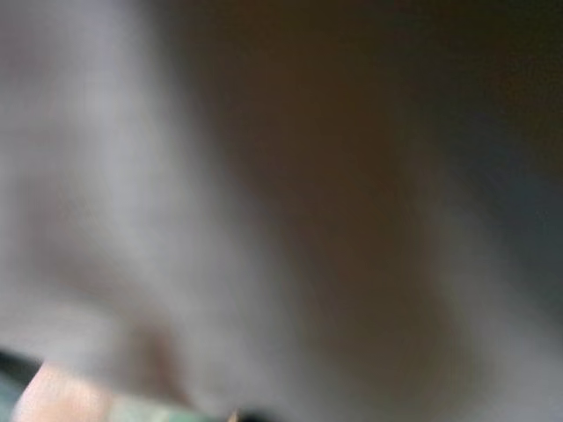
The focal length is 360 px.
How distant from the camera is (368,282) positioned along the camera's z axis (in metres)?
0.092

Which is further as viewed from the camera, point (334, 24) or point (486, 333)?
point (486, 333)

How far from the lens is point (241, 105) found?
0.080 meters

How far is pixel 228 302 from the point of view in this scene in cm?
8.9

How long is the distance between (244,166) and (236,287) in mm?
37

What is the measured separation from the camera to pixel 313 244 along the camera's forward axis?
0.294 ft

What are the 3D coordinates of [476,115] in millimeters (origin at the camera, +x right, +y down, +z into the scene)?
(43, -20, 79)

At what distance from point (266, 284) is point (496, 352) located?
7.0cm

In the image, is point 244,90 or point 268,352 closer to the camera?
point 244,90

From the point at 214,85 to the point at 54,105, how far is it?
0.040 meters

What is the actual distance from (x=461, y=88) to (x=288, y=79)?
0.124ft

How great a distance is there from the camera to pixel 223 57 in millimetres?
77

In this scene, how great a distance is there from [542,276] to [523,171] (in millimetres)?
31

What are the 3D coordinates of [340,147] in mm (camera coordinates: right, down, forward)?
(13, -14, 81)

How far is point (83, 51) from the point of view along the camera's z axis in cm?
7.9

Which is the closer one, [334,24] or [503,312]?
[334,24]

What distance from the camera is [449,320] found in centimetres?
9.6

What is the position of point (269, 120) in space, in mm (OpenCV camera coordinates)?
(-3, -20, 81)

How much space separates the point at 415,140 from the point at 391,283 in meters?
0.036

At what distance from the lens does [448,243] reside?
0.089 m

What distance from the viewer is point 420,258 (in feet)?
0.296
